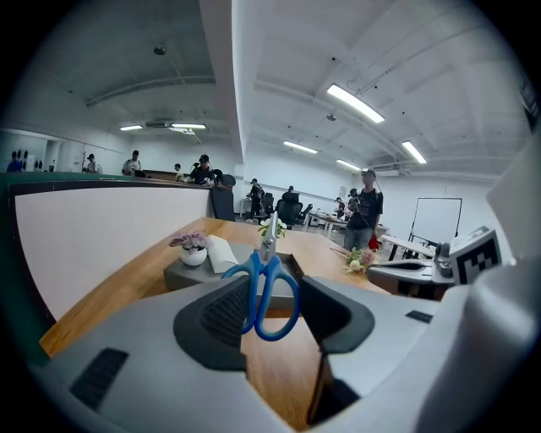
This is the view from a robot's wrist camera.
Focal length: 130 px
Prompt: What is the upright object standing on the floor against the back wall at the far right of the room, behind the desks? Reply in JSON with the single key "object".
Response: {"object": "whiteboard"}

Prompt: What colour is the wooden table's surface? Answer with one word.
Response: Brown

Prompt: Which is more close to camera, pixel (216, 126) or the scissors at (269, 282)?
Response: scissors at (269, 282)

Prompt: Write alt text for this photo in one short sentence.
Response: A gripper holds a pair of blue-handled scissors over a wooden table in a large white room with several people in the background.

